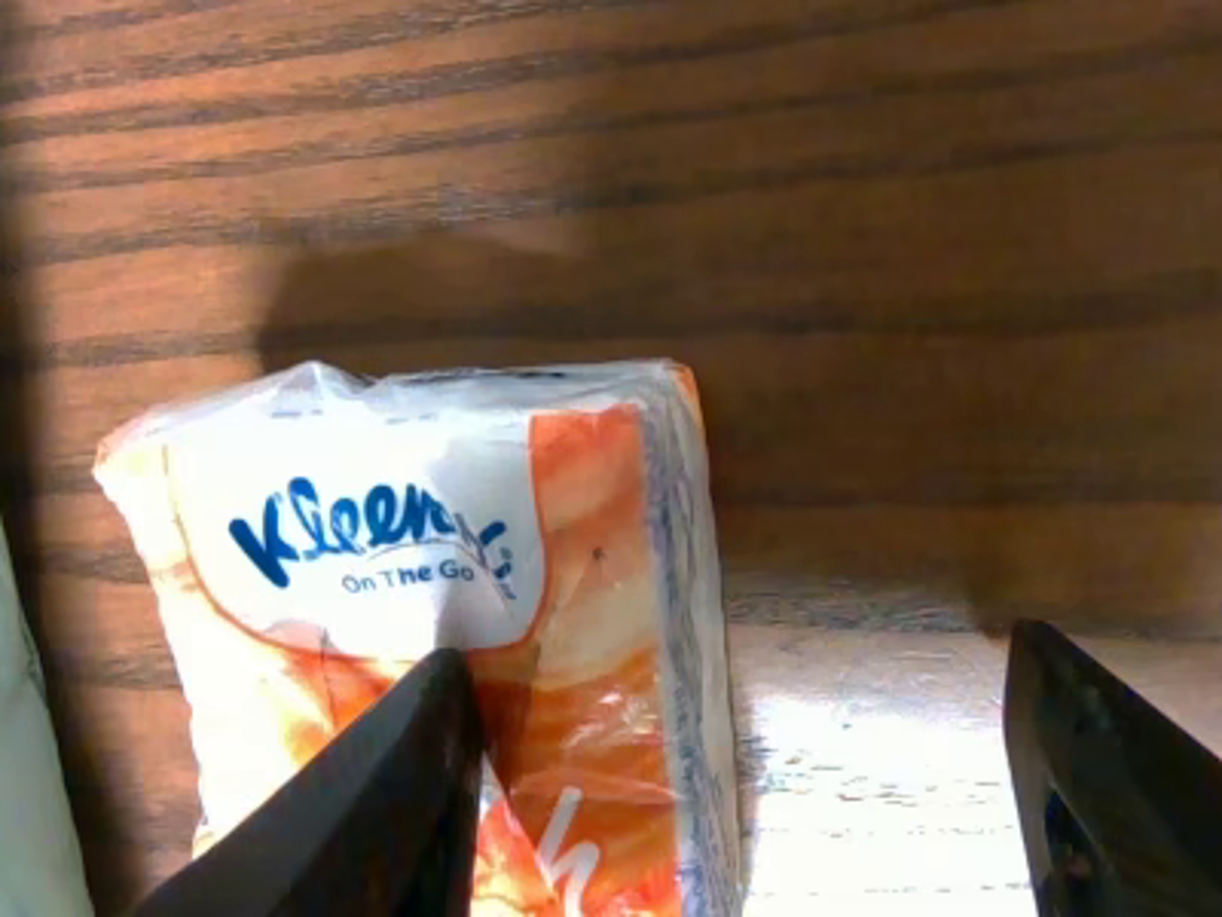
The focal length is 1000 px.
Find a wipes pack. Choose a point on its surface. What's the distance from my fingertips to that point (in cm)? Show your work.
Where the fingertips would meet: at (719, 727), depth ≈ 9.5 cm
Wipes pack: at (380, 521), depth ≈ 9.1 cm
Ahead = object depth - fingertip depth = 9.1 - 9.5 = -0.4 cm
Right of the fingertips ≈ -3.1 cm
Down from the fingertips ≈ -2.0 cm
Distance = sqrt(ahead^2 + right^2 + down^2) = sqrt((-0.4)^2 + (-3.1)^2 + (-2.0)^2) = 3.7 cm
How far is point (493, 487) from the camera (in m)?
0.088
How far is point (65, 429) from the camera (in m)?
0.117
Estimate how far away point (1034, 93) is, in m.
0.096
